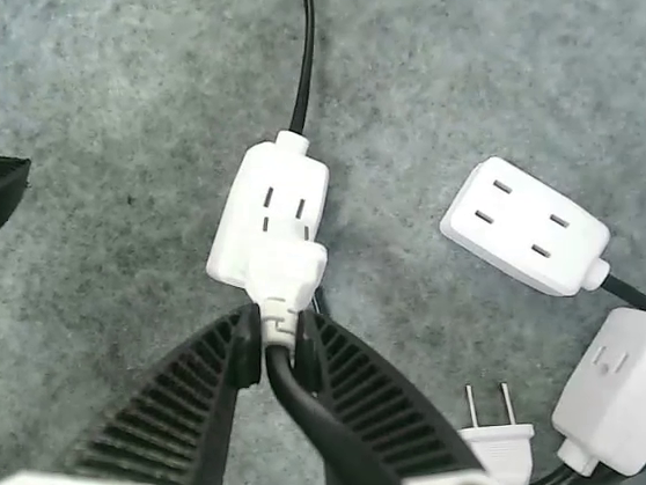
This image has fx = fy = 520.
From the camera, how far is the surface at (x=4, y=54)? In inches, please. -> 7.9 in.
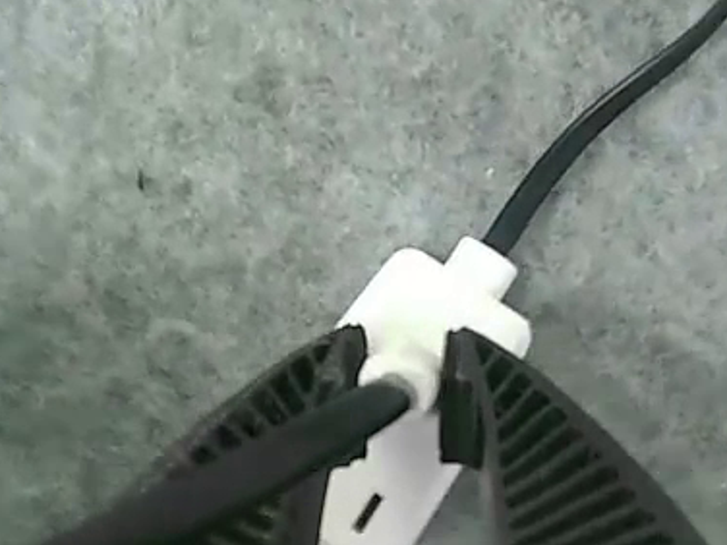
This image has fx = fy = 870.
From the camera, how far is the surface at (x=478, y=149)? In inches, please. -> 5.7 in.
